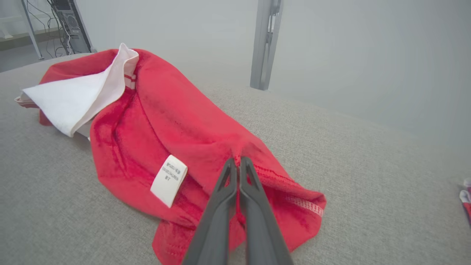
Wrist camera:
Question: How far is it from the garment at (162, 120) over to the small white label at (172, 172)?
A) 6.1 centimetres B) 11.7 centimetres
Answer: A) 6.1 centimetres

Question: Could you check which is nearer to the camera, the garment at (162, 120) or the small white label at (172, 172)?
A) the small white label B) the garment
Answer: A) the small white label

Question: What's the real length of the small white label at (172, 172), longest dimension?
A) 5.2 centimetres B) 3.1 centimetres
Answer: B) 3.1 centimetres

